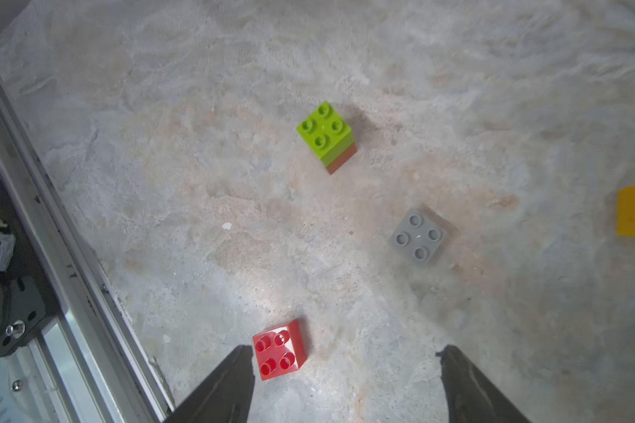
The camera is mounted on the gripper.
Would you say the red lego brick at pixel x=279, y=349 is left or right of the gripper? Left.
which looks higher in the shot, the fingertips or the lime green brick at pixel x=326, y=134 The lime green brick at pixel x=326, y=134.
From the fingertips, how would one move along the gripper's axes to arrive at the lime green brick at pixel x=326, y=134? 0.6 inches to the left, then 2.1 inches up, then 5.3 inches forward.
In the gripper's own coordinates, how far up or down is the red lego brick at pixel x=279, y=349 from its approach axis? 3.3 inches down.
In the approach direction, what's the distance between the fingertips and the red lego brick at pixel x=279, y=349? 2.6 inches.
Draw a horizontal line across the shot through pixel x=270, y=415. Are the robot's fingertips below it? No.
